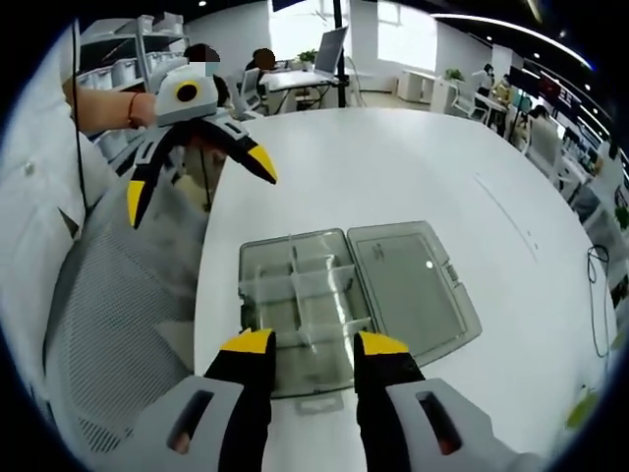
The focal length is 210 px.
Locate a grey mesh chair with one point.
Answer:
(109, 325)

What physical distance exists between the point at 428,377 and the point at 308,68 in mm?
3230

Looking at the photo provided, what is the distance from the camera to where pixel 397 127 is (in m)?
0.540

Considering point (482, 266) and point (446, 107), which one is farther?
point (446, 107)

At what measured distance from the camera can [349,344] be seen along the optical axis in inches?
7.56

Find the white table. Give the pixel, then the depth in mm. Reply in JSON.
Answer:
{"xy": [393, 167], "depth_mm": 388}

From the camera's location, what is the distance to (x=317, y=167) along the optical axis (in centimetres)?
39.4

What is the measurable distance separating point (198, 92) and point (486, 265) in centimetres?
44.5

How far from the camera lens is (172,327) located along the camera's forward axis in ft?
0.654

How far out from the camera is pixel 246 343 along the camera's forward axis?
90 millimetres

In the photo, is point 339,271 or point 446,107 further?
point 446,107

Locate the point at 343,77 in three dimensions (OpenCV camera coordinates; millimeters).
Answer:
(124, -724, 708)

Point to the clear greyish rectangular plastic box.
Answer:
(300,296)

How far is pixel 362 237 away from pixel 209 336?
0.214 meters

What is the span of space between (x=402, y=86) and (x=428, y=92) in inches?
23.07

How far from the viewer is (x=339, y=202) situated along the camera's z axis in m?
0.327

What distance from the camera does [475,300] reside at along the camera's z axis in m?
0.204

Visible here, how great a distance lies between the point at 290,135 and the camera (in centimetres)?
51.2

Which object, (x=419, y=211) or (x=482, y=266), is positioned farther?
(x=419, y=211)

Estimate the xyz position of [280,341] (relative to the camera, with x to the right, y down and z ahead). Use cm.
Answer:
(-3.6, 10.5, 19.6)
